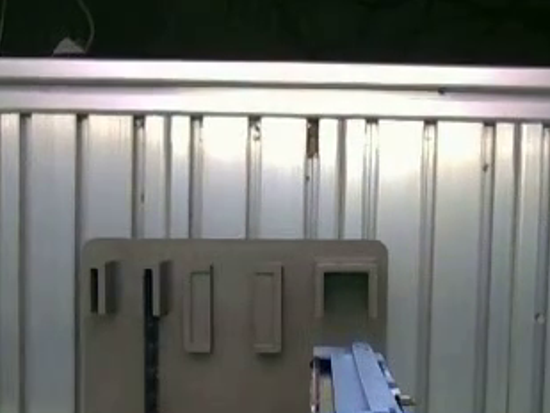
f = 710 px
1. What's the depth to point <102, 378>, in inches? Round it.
Approximately 19 in.
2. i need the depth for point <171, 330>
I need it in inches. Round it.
Approximately 19 in.
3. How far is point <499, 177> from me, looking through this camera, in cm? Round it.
Approximately 47 cm.
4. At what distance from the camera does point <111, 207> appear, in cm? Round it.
Approximately 50 cm.
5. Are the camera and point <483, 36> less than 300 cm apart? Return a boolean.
True
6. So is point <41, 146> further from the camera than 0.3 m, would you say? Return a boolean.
True
